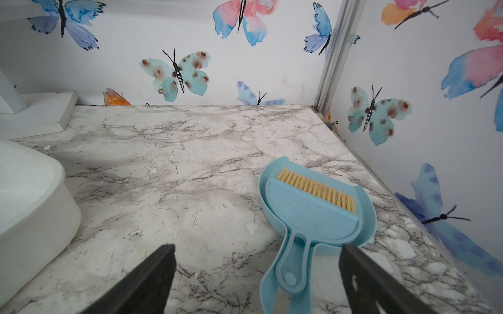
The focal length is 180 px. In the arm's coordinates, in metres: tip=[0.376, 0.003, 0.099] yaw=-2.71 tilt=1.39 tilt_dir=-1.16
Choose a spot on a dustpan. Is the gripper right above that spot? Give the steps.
Dustpan: pixel (270, 296)
Spot straight below the gripper: (245, 310)
Offset right in the picture: about 0.017 m
Offset up in the picture: about 0.000 m
Picture right, in the arm's axes = (cos(yaw), sin(yaw)) = (cos(-2.71), sin(-2.71)) = (-0.908, -0.418)
Picture up, in the arm's axes = (-sin(yaw), cos(yaw)) = (0.418, -0.908)
Move = offset right * picture right + offset up * picture up = 0.017 * (-0.908, -0.418) + 0.000 * (0.418, -0.908) = (-0.015, -0.007) m
Goal = tip + move = (0.376, 0.003) + (-0.015, -0.007) = (0.361, -0.004) m
Distance to move = sqrt((-0.015)^2 + (-0.007)^2) = 0.017 m
Lined up (within 0.02 m)? 0.017 < 0.02, so yes
